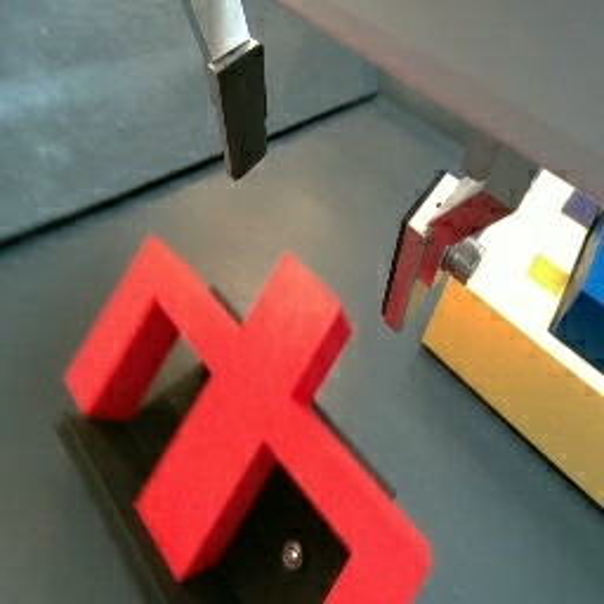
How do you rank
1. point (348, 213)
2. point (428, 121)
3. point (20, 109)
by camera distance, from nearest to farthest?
1. point (20, 109)
2. point (348, 213)
3. point (428, 121)

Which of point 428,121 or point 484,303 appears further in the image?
point 428,121

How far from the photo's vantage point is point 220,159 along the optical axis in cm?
36.7

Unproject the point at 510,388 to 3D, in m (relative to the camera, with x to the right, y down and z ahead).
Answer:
(0.138, 0.042, 0.234)

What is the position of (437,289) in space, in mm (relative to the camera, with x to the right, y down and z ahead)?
(121, -8, 313)

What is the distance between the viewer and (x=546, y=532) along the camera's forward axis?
0.682 ft

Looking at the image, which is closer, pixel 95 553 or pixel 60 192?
pixel 95 553

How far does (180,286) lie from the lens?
165mm

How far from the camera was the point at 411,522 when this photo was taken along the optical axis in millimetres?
198

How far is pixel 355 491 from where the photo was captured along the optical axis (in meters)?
0.12

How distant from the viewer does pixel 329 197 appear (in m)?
0.37

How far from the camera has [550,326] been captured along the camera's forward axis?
223 millimetres

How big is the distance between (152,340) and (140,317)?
0.01 meters

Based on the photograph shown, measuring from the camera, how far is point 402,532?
0.12 m

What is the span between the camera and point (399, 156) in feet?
1.46

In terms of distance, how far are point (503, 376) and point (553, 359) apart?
0.03 meters

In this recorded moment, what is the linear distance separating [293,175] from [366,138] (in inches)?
5.21

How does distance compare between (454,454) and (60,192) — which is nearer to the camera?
(454,454)

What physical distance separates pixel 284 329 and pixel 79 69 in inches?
10.34

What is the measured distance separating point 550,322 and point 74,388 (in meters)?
0.27

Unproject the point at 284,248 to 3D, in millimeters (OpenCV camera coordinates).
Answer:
(-9, -33, 309)

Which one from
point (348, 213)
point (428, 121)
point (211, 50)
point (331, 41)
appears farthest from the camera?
point (428, 121)

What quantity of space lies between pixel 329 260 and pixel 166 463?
19.6 cm
